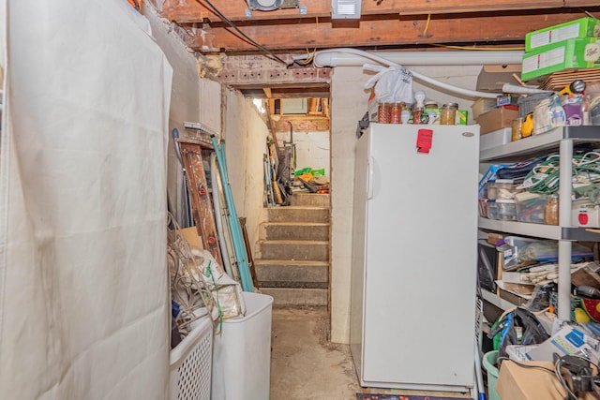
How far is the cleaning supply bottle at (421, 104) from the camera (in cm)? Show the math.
Edge pixels: (420, 90), (420, 123)
True span: about 21.4 cm
Span in pixels = 123 - 90 = 33 px
Focal length: about 290 px
Distance from the camera = focal length * true span / span in pixels = 290 * 21.4 / 33 = 188.1 cm
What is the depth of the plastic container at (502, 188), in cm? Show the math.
Edge pixels: (485, 189), (519, 190)
True span: about 20.1 cm
Span in pixels = sqrt((519 - 485)^2 + (190 - 189)^2) = 34 px
Distance from the camera = focal length * true span / span in pixels = 290 * 20.1 / 34 = 171.4 cm
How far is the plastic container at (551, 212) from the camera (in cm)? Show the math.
Edge pixels: (551, 195), (551, 225)
True span: about 14.1 cm
Span in pixels = 225 - 195 = 30 px
Distance from the camera = focal length * true span / span in pixels = 290 * 14.1 / 30 = 136.3 cm
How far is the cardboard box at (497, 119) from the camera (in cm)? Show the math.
Edge pixels: (476, 122), (518, 111)
True span: about 26.7 cm
Span in pixels = sqrt((518 - 476)^2 + (122 - 111)^2) = 43 px
Distance from the camera = focal length * true span / span in pixels = 290 * 26.7 / 43 = 180.1 cm
